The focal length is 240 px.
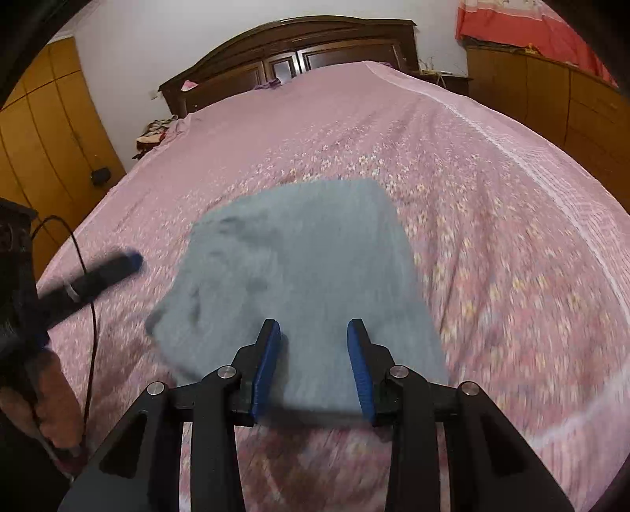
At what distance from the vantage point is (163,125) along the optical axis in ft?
4.984

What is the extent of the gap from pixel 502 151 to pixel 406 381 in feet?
1.295

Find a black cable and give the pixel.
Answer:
[95, 334]

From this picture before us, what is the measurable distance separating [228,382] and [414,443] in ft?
0.195

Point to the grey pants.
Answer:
[299, 276]

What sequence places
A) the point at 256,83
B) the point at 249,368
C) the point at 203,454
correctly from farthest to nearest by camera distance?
the point at 256,83 → the point at 249,368 → the point at 203,454

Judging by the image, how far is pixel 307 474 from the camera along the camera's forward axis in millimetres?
93

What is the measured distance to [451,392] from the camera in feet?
0.212

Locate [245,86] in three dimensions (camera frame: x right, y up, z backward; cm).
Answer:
(-56.7, 150.0, -156.7)

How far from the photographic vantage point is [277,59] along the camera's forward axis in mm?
1425

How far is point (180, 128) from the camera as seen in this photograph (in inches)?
54.91

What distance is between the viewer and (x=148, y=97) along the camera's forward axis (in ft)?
5.006

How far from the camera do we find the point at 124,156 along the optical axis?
6.251 ft

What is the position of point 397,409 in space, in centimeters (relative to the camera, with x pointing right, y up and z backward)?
(2.6, -4.4, -6.2)

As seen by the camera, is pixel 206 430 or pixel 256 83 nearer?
pixel 206 430

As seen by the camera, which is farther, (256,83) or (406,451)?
(256,83)

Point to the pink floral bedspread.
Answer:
[473, 197]

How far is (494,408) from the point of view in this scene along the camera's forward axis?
0.050 metres

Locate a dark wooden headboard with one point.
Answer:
(291, 51)

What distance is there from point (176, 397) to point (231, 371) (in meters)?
0.023
